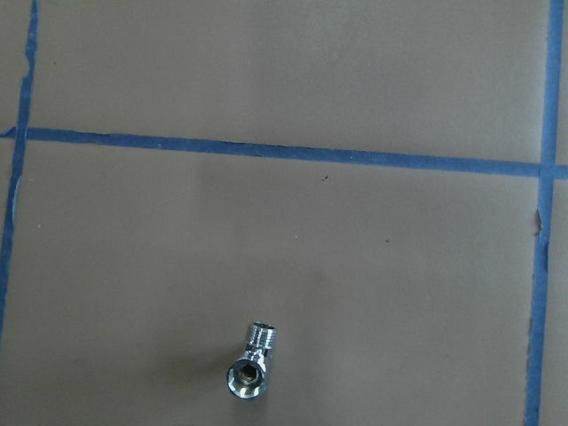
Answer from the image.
- the spot at (56, 88) depth (from camera): 32 centimeters
- distance camera to the spot at (259, 303): 30 centimeters
- point-to-point distance the spot at (555, 98)–the spot at (56, 88): 38 centimeters
- d(the spot at (259, 303), the spot at (47, 180)): 19 centimeters
